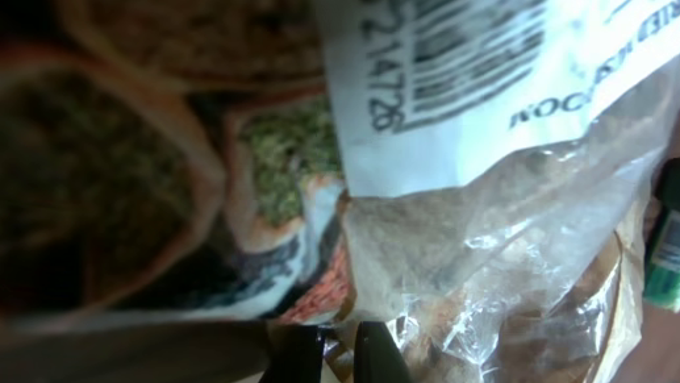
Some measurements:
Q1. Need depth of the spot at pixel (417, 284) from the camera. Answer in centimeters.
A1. I'd estimate 11.2 centimeters.

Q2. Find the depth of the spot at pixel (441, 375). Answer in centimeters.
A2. 13.0 centimeters.

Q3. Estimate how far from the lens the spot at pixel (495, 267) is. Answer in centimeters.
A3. The depth is 12.6 centimeters.

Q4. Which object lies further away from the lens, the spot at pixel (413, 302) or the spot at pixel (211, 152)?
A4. The spot at pixel (413, 302) is the farther one.

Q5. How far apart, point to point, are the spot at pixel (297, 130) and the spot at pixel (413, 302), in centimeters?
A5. It's about 6.1 centimeters.

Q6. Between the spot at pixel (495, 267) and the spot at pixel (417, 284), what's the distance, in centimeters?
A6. Somewhere around 2.8 centimeters.

